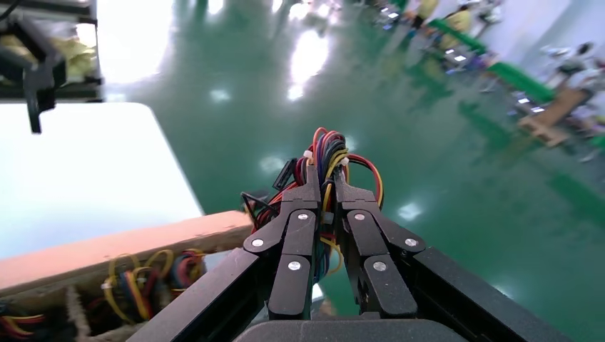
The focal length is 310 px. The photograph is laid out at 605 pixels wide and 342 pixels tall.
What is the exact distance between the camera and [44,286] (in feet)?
1.184

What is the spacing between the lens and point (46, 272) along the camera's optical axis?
1.195 feet

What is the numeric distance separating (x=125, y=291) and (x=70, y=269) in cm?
7.1

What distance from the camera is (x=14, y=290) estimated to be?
0.344 metres

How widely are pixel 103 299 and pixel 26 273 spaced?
0.088 meters

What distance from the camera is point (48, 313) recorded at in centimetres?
36.9

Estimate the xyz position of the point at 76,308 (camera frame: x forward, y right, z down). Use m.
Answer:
(0.363, -0.269, 0.158)

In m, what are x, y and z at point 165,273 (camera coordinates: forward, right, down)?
(0.420, -0.188, 0.135)

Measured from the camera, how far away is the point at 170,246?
17.67 inches

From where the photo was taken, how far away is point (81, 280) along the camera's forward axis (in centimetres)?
38.4

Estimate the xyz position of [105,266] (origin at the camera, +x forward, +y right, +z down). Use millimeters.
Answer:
(399, -258, 118)

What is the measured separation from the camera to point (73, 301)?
1.202 ft

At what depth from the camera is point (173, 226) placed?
19.25 inches

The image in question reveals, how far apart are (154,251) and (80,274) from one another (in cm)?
8.7

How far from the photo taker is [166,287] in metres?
0.417

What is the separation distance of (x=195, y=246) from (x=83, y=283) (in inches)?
5.66
